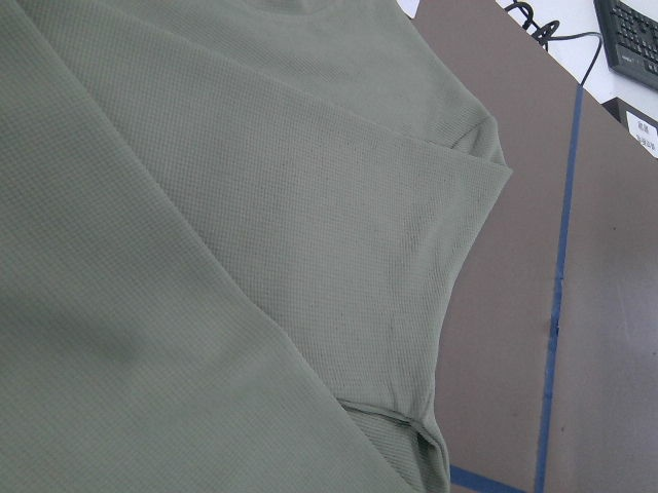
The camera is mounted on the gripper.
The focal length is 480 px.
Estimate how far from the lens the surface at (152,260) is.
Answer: 227 mm
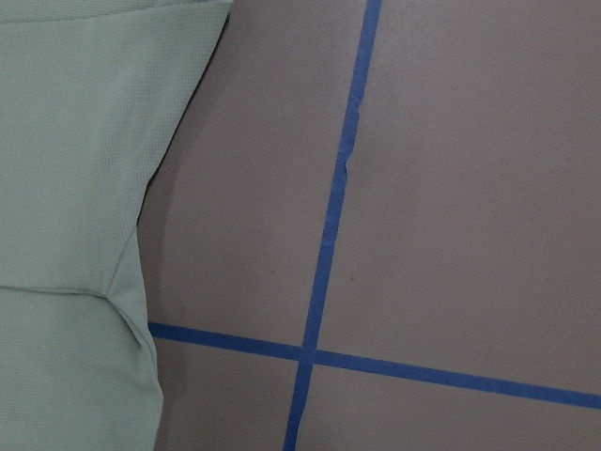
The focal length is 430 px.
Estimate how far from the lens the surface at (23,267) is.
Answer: 289 mm
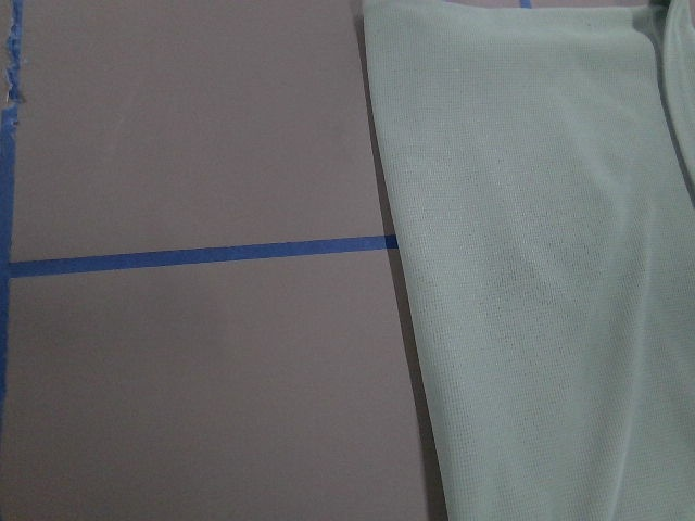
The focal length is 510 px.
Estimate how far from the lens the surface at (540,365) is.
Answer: 343 mm
